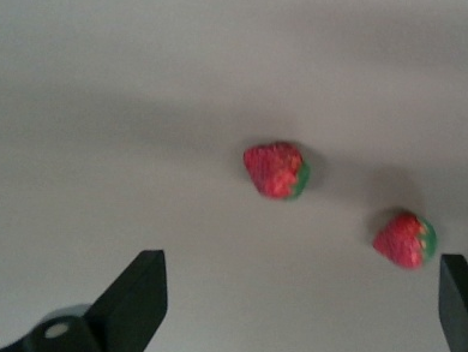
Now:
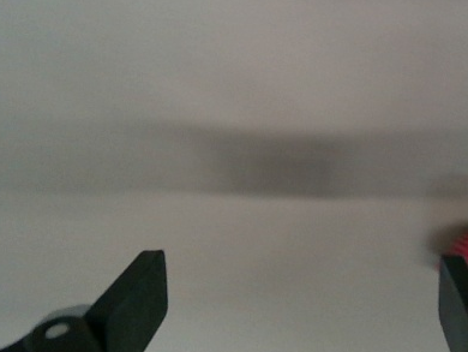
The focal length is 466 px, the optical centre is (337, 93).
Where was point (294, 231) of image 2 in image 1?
[264, 199]
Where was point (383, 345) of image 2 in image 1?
[323, 313]
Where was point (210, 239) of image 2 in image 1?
[197, 199]
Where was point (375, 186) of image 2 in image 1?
[330, 169]
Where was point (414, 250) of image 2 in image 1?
[356, 228]
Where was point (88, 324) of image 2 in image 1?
on the gripper
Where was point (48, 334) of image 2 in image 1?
on the gripper
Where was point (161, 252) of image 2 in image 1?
on the gripper
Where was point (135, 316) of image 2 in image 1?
on the gripper
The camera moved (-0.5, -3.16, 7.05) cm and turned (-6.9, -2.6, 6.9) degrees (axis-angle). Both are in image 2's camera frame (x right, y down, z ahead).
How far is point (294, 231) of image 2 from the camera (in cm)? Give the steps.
Match in image 1: (264, 199)
Lens distortion: small
With the camera's turn undone = (264, 199) rotated by (6.9, 2.6, -6.9) degrees = (296, 147)
Parallax in y = 147 - 231 = -84 px
Pixels from centre = 147 - 93 = 54 px
Depth = (focal length * move down - pixels from centre * move ahead) / parallax = (466 * (-3.16) - 54 * 7.05) / (-84) = (-1472.56 - 380.7) / (-84) = -1853.26 / (-84) = 22.1 cm
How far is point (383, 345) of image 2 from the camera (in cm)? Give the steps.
Match in image 1: (323, 313)
Lens distortion: small
With the camera's turn undone = (323, 313) rotated by (6.9, 2.6, -6.9) degrees = (366, 247)
Parallax in y = 247 - 345 = -98 px
Pixels from centre = 247 - 93 = 154 px
Depth = (focal length * move down - pixels from centre * move ahead) / parallax = (466 * (-3.16) - 154 * 7.05) / (-98) = (-1472.56 - 1085.7) / (-98) = -2558.26 / (-98) = 26.1 cm
